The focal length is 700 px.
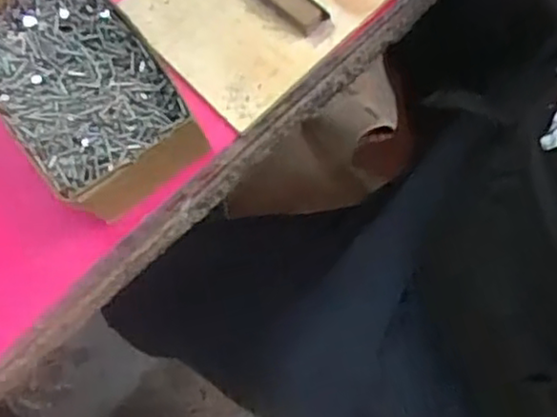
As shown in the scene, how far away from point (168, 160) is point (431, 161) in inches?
8.72

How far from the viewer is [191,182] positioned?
0.503 meters

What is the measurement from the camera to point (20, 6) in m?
0.499

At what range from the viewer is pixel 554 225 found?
386 mm

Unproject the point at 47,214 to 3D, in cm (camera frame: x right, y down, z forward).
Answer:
(-16.6, 0.3, 52.2)

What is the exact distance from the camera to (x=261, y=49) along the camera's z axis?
0.513 meters

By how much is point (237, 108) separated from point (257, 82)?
0.024 metres

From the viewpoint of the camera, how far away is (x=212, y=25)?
1.709 feet

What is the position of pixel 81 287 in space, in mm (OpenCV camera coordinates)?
(-134, 53, 496)

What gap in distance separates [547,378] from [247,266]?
0.307 m

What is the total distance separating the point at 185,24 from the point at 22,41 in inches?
4.46

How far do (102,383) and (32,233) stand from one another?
0.662m

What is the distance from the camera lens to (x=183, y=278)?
2.145ft

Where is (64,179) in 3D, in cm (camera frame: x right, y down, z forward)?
(-13.8, -2.0, 46.8)

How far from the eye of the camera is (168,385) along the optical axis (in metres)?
1.091

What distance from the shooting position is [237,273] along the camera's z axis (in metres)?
0.643

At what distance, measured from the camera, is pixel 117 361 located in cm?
112.4
